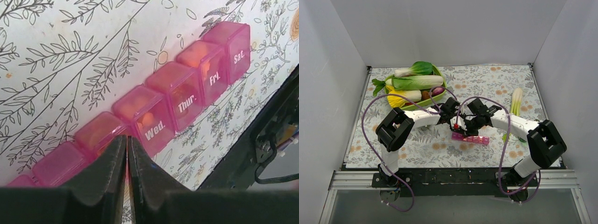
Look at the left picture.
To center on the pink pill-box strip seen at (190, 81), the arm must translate right.
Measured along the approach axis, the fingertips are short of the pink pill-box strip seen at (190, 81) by 4cm.
